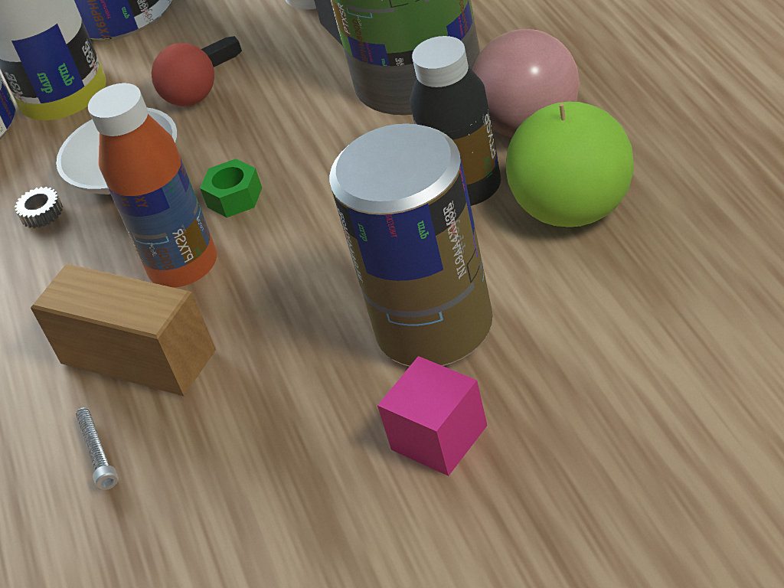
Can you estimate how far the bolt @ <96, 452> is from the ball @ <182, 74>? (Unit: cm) 29.9 cm
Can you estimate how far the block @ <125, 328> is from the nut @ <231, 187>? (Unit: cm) 15.2 cm
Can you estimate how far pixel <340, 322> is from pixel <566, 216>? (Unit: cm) 14.0 cm
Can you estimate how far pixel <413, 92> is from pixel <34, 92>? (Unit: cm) 31.0 cm
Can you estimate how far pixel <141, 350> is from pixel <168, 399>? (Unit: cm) 3.6 cm
